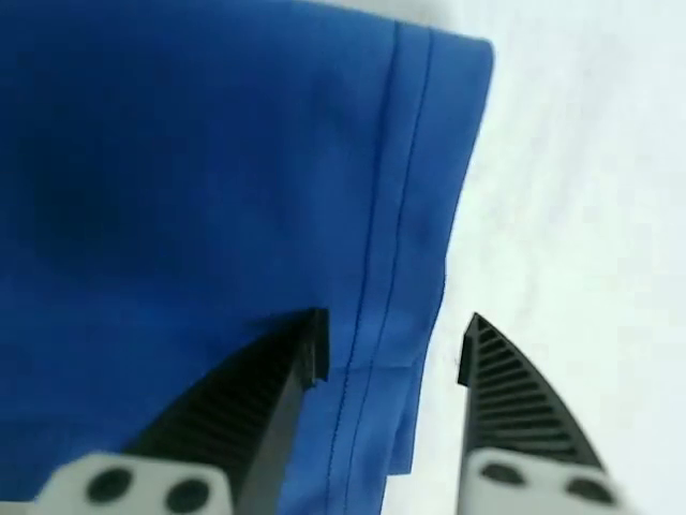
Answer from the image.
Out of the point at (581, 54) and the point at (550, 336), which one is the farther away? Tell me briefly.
That would be the point at (550, 336).
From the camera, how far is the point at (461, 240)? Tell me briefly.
It's 138 millimetres away.
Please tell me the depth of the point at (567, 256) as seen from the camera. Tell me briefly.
The depth is 139 millimetres.
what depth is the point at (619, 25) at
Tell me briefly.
Close to 115 millimetres.
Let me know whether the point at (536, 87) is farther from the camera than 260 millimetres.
Nope.
